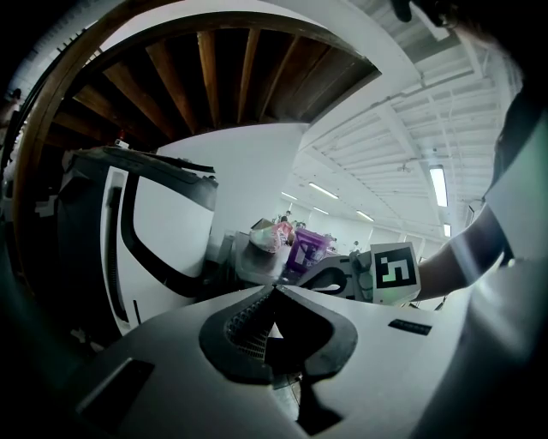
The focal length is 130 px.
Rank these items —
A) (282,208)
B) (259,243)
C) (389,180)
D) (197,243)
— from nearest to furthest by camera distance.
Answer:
(197,243), (259,243), (389,180), (282,208)

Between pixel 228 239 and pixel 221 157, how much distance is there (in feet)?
3.347

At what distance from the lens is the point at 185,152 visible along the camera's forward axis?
1290 mm

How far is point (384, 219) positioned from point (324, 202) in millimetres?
2623

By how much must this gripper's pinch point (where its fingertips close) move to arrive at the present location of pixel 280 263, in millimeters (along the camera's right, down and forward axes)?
(24, 125, 413)

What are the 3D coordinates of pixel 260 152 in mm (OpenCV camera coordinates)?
(-160, -912, 1594)

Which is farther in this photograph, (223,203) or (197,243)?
(223,203)

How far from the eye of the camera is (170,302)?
0.368 meters

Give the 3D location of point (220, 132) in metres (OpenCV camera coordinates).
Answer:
(-0.650, -1.101, 1.363)

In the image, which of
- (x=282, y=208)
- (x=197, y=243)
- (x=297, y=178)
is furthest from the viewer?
(x=282, y=208)

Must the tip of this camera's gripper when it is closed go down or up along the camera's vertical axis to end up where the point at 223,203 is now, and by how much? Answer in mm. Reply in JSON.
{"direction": "up", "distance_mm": 274}

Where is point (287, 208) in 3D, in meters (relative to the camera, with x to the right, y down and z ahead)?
(0.633, -0.530, 5.610)

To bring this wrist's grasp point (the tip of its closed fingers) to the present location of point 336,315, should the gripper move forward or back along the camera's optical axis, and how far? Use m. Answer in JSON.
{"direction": "back", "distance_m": 0.056}

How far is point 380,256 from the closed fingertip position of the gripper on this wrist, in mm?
151

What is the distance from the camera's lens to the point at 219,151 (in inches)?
56.00

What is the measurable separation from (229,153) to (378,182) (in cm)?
321.5

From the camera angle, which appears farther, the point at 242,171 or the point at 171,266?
the point at 242,171

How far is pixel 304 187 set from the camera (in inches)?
178.33

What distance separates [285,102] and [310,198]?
14.206 ft

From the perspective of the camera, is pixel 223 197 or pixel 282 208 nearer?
pixel 223 197

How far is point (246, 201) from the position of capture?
1.683 meters

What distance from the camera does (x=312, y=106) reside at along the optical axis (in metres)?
1.339

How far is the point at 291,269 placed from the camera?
1.636 ft

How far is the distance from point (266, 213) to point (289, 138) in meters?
1.156

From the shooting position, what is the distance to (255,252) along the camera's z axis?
553 millimetres

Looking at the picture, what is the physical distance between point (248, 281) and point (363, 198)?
4539mm

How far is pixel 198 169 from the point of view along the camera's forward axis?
51.5cm
